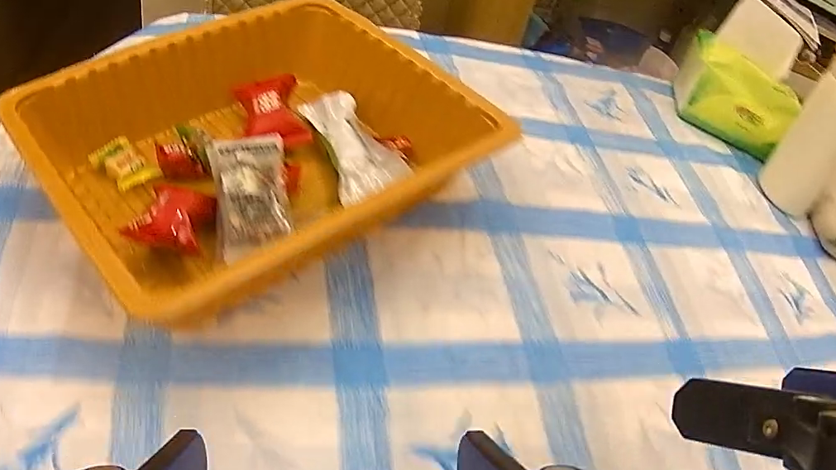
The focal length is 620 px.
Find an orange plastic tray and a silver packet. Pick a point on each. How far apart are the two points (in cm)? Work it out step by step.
Orange plastic tray: pixel (480, 144), depth ≈ 36.3 cm
Silver packet: pixel (248, 191), depth ≈ 35.2 cm
Offset in the image plane ≈ 14.3 cm
Depth offset = 36.3 - 35.2 = 1.1 cm
Distance = √(offset in the image plane² + depth offset²) = √(14.3² + 1.1²) = 14.3 cm
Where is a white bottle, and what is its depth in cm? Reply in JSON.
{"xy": [824, 133], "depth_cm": 42.6}
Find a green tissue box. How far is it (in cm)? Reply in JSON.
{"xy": [738, 100], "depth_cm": 51.5}
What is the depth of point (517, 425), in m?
0.317
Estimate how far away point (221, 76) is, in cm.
43.3
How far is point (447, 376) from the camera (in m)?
0.332
